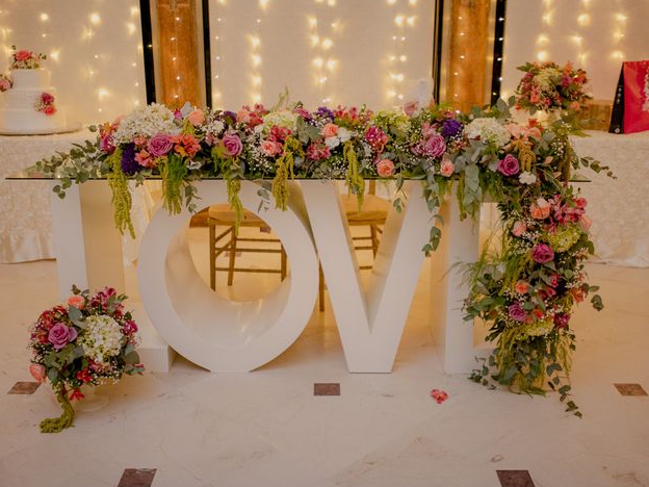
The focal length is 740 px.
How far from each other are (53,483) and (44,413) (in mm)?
544

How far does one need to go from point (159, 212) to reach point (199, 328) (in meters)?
0.59

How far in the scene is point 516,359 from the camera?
124 inches

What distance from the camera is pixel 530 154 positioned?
9.50 feet

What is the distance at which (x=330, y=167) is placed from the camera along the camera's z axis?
3022 mm

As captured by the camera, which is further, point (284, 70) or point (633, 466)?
point (284, 70)

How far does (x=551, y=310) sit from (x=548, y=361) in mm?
293

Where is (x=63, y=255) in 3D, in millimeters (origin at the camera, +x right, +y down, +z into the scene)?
(-1163, 53, 3322)

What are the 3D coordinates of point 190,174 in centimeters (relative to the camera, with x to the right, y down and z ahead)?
(-54, -28, 302)

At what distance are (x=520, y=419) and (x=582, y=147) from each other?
240cm

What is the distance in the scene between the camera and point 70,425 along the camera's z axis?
2.95m

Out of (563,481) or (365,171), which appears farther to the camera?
(365,171)

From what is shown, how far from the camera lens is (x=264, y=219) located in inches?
127

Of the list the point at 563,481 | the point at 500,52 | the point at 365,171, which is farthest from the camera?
the point at 500,52

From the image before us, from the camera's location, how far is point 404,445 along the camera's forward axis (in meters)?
2.79

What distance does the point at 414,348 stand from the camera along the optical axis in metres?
3.66

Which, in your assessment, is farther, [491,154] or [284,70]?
[284,70]

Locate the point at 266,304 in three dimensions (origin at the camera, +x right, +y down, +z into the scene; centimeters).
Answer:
(-29, 30, 368)

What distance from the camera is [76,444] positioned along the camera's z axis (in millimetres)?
2818

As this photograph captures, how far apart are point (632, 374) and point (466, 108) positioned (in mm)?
2960

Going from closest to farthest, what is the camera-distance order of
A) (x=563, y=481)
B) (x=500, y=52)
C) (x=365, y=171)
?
(x=563, y=481) → (x=365, y=171) → (x=500, y=52)

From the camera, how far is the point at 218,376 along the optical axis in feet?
11.1

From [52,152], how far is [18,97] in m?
0.48
